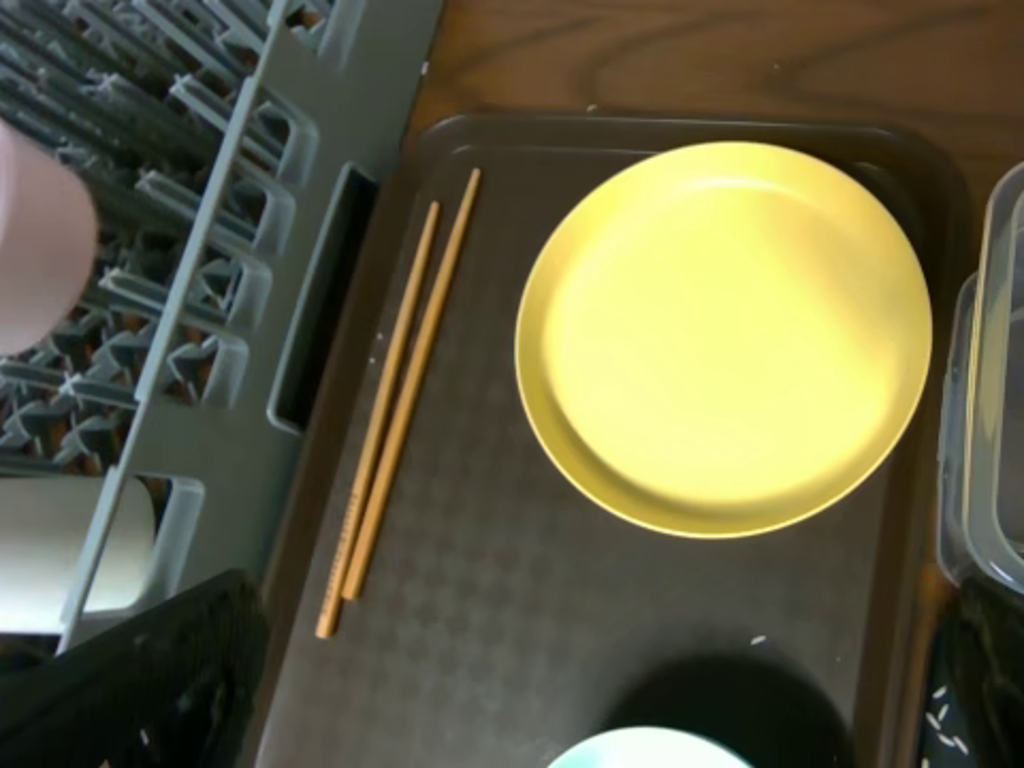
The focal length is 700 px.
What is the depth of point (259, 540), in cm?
36.0
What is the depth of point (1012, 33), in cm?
32.7
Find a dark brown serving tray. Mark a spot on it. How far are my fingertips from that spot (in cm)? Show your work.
Where the fingertips would meet: pixel (596, 635), depth ≈ 9.5 cm
Dark brown serving tray: pixel (534, 606), depth ≈ 32.3 cm
Ahead = object depth - fingertip depth = 32.3 - 9.5 = 22.8 cm
Right of the fingertips ≈ -2.9 cm
Down from the fingertips ≈ 7.1 cm
Total distance = sqrt(ahead^2 + right^2 + down^2) = sqrt(22.8^2 + (-2.9)^2 + 7.1^2) = 24.1 cm
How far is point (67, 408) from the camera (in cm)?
42.3
